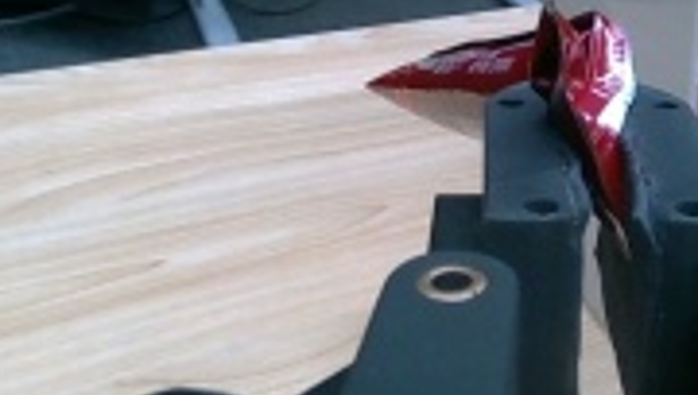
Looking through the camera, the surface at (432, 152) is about 43.1 cm away.
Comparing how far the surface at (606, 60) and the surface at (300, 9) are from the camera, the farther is the surface at (300, 9).
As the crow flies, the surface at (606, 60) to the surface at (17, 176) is 35.7 cm.
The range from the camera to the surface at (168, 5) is 193.4 cm.
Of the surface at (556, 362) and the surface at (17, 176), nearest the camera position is the surface at (556, 362).
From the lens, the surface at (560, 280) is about 8.0 cm away.
